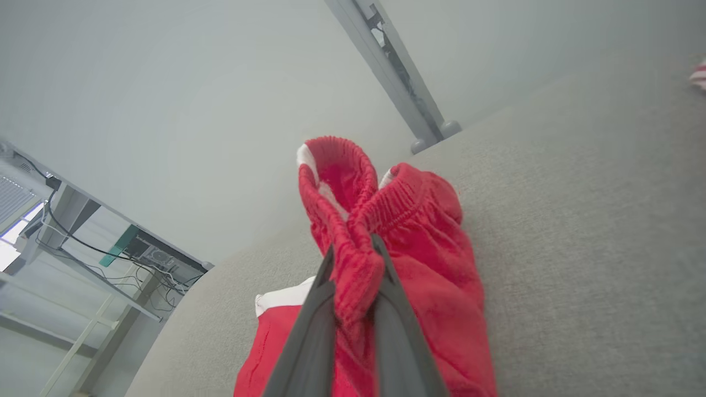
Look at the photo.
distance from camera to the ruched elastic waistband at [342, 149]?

13.8 cm

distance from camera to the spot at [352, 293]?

7.8 cm

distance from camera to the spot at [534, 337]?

13.6 cm

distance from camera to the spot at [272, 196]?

77.2 cm

